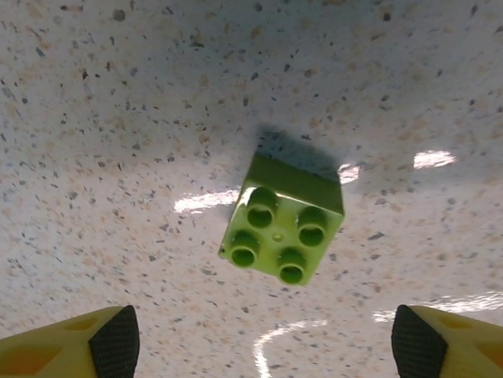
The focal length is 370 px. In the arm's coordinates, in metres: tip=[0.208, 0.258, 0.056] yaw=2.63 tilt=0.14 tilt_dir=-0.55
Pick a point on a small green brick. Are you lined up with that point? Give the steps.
Small green brick: at (287, 218)
Going straight down, the gripper lands at: (276, 263)
Gap right in the image ≈ 0.003 m
Gap up in the image ≈ 0.015 m
Image right, in the arm's axes = (cos(yaw), sin(yaw)) = (cos(2.63), sin(2.63)) = (-0.872, 0.490)
Image up, in the arm's axes = (-sin(yaw), cos(yaw)) = (-0.490, -0.872)
Move = gap right × image right + gap up × image up = 0.003 × (-0.872, 0.490) + 0.015 × (-0.490, -0.872) = (-0.010, -0.012) m
Goal = tip + move = (0.208, 0.258) + (-0.010, -0.012) = (0.198, 0.246) m
Distance to move = √((-0.010)² + (-0.012)²) = 0.016 m
Lined up (within 0.02 m)? 0.016 < 0.02, so yes
